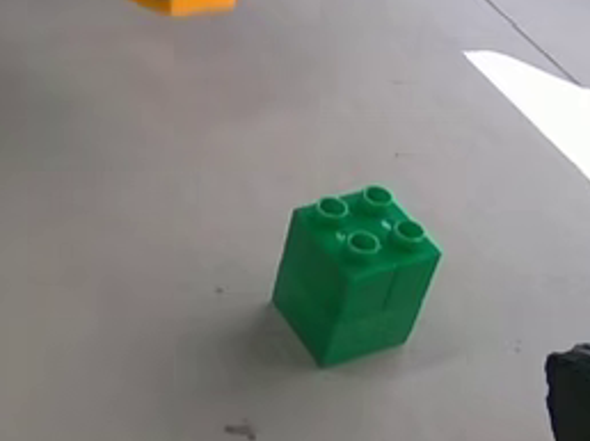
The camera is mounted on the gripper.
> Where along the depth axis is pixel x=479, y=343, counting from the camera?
~273 millimeters
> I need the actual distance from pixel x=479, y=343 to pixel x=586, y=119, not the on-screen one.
~146 millimeters
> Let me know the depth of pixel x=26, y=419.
~223 millimeters
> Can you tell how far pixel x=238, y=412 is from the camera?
~238 millimeters
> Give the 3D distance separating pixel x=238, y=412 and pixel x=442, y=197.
~123 millimeters
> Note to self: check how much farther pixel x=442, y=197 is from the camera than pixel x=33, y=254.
~56 millimeters
